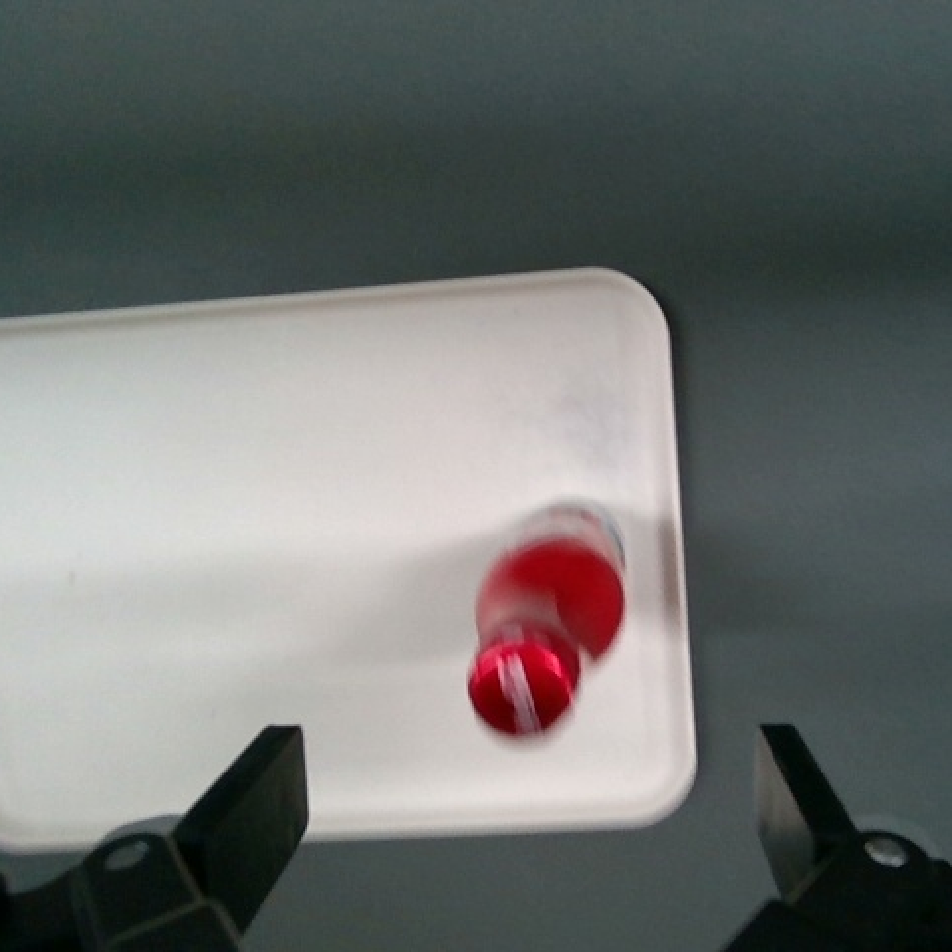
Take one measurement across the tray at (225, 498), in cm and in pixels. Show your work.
Real size ≈ 27.5 cm
Opposite edges: (287, 296), (321, 840)
Size in pixels = sqrt((321 - 287)^2 + (840 - 296)^2) = 545 px
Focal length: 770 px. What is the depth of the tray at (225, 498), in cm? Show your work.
Depth = focal length * real size / size in pixels = 770 * 27.5 / 545 = 38.9 cm
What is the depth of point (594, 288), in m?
0.36
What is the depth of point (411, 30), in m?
0.35
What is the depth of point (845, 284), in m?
0.35
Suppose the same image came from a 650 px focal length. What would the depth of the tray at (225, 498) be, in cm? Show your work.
Depth = focal length * real size / size in pixels = 650 * 27.5 / 545 = 32.8 cm
